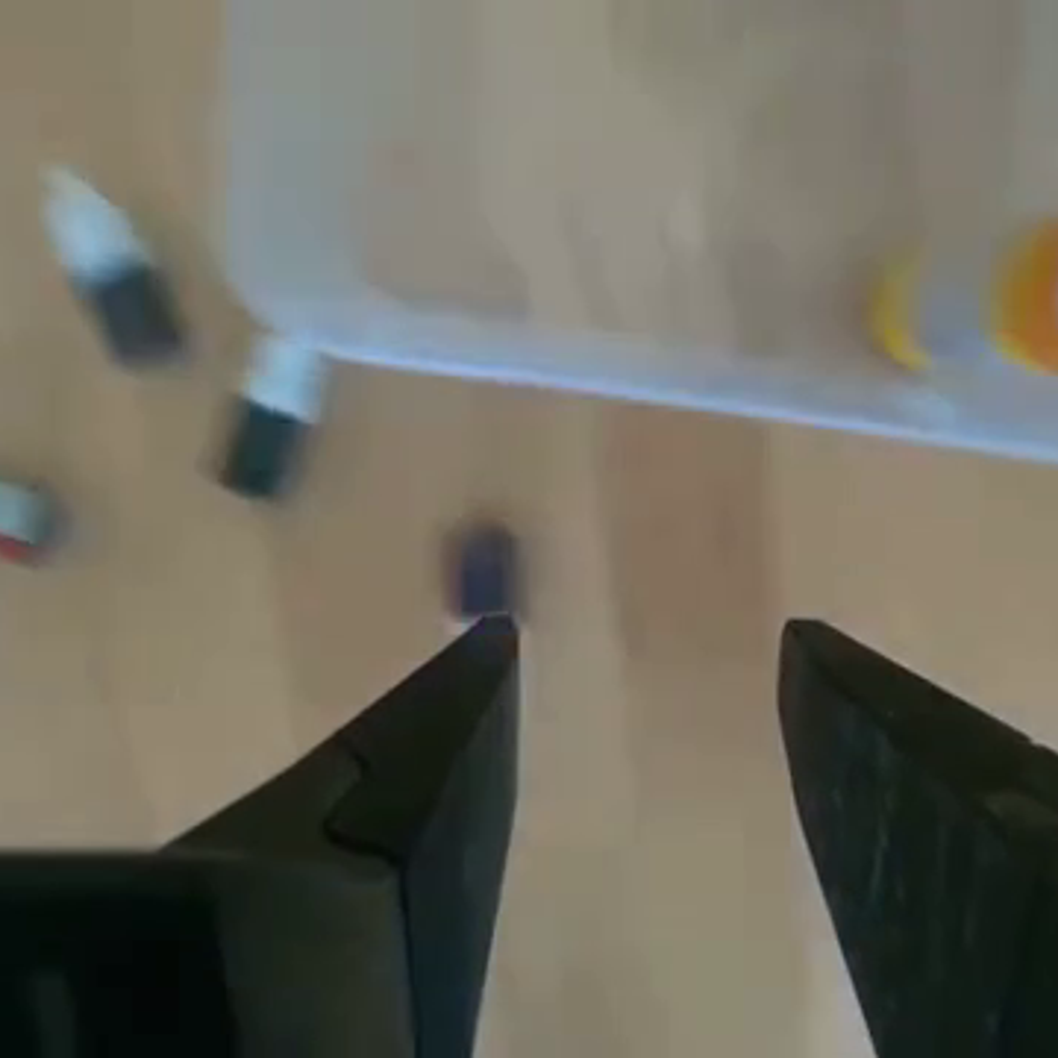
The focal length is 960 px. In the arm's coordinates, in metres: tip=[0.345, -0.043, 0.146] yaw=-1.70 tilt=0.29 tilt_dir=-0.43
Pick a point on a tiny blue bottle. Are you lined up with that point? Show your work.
Tiny blue bottle: at (480, 568)
Going straight down, the gripper lands at: (544, 548)
Gap right in the picture ≈ -0.018 m
Gap up in the picture ≈ -0.004 m
Picture right, in the arm's axes = (cos(yaw), sin(yaw)) = (cos(-1.70), sin(-1.70)) = (-0.129, -0.992)
Picture up, in the arm's axes = (-sin(yaw), cos(yaw)) = (0.992, -0.129)
Move = gap right * picture right + gap up * picture up = -0.018 * (-0.129, -0.992) + (-0.004) * (0.992, -0.129) = (-0.002, 0.018) m
Target = tip + move = (0.345, -0.043) + (-0.002, 0.018) = (0.343, -0.025) m
Distance to move = sqrt((-0.002)^2 + 0.018^2) = 0.018 m
Lined up (within 0.02 m)? 0.018 < 0.02, so yes
